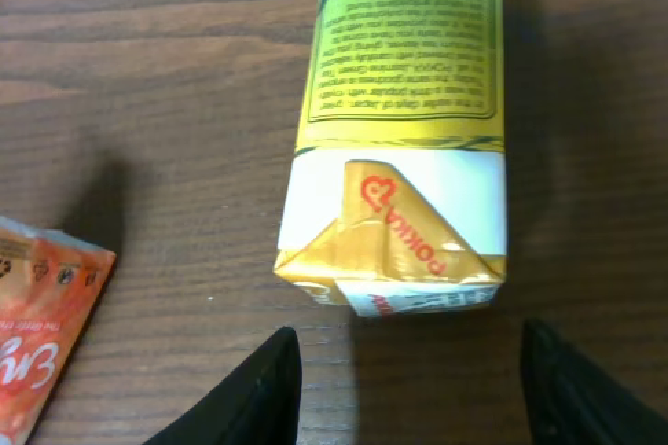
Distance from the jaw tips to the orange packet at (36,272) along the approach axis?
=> 2.3 centimetres.
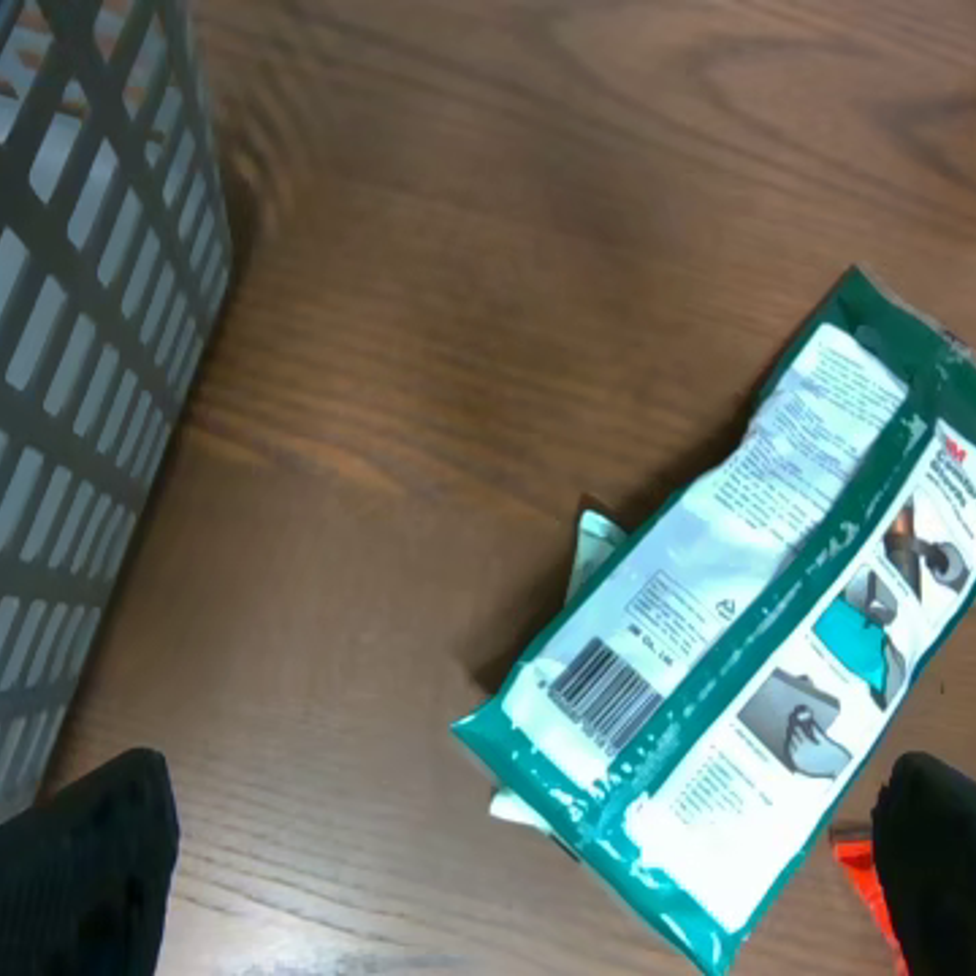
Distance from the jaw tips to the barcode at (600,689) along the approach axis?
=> 19.9 centimetres.
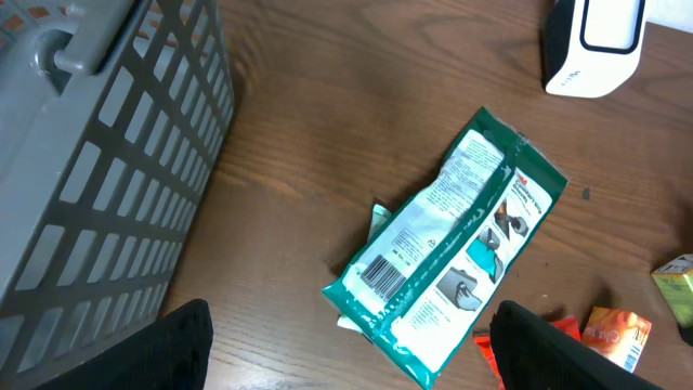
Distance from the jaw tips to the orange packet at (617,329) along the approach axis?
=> 18.6 centimetres.
